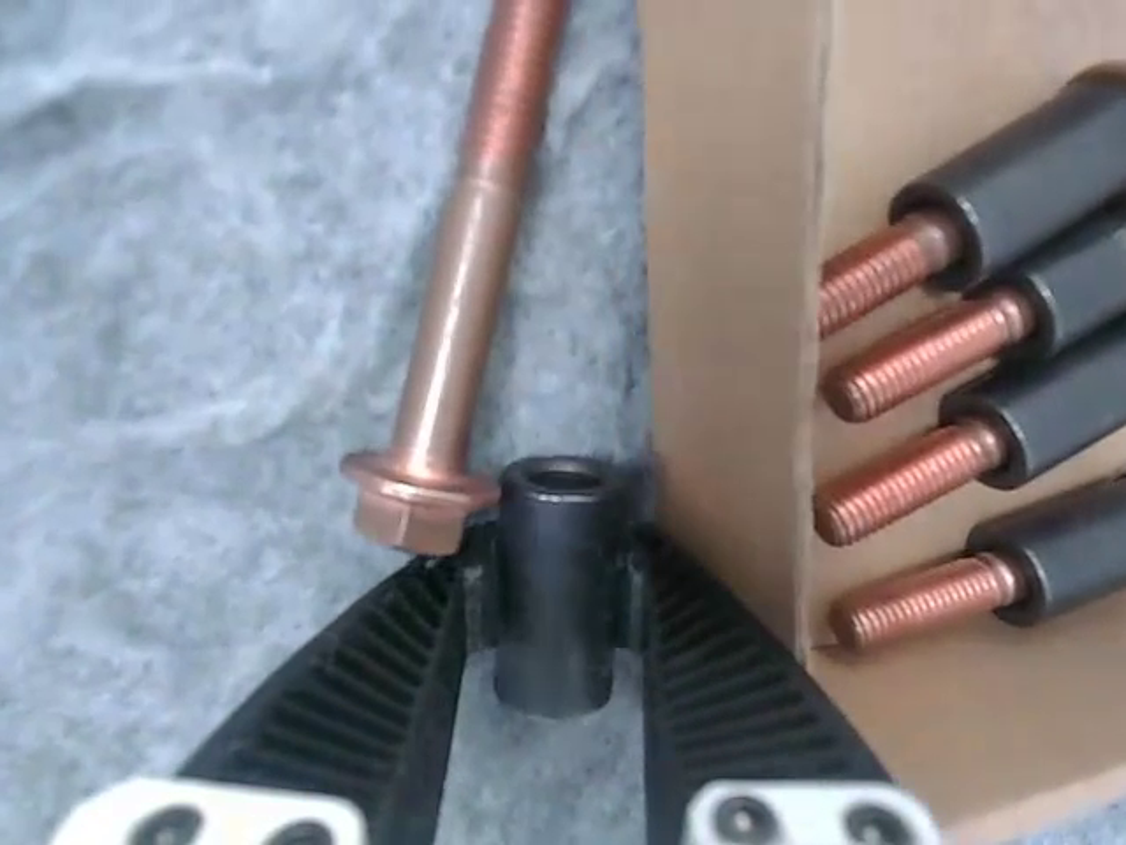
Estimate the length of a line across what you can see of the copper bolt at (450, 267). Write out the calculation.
Physical size: about 6.8 cm
Edge pixels: (408, 550), (484, 40)
Size in the image = sqrt((484 - 408)^2 + (550 - 40)^2) = 516 px
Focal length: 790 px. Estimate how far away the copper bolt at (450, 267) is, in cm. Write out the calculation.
Depth = focal length * physical size / size in the image = 790 * 6.8 / 516 = 10.4 cm
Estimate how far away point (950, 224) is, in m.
0.122
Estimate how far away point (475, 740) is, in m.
0.137
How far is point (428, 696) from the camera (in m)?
0.093
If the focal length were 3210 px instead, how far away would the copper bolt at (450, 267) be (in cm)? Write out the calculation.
Depth = focal length * physical size / size in the image = 3210 * 6.8 / 516 = 42.3 cm
